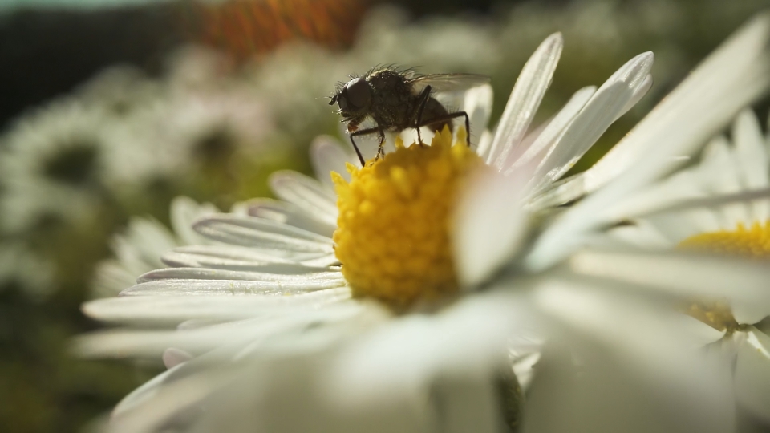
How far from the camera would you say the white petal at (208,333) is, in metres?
Estimated at 0.032 metres.

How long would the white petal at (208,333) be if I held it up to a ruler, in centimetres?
Somewhere around 1.0 centimetres.

